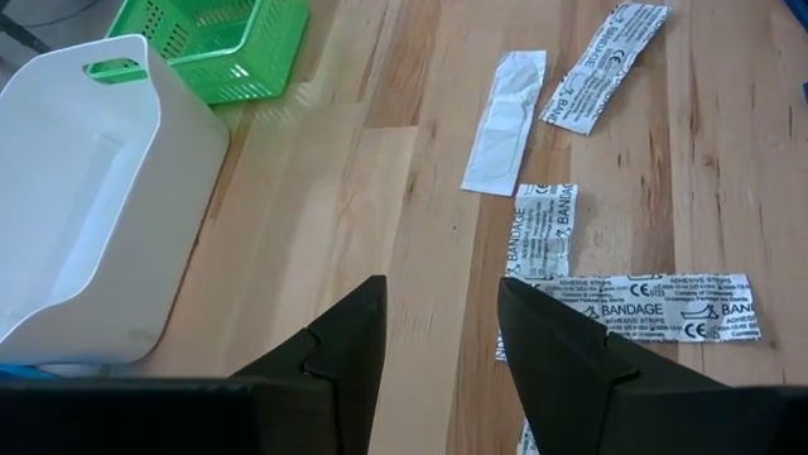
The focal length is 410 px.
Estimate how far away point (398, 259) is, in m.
0.222
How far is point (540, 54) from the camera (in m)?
0.233
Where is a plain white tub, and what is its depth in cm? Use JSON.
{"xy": [114, 149], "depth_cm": 34.1}
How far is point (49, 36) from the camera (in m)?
2.702
